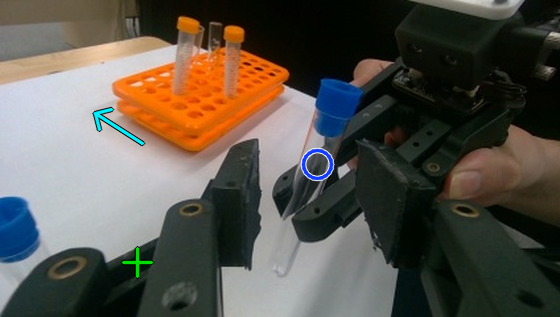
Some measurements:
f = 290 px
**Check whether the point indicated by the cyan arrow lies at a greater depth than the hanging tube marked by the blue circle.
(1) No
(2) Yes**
2

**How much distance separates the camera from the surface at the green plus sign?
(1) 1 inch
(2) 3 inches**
2

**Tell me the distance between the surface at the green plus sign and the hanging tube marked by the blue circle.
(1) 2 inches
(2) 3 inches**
2

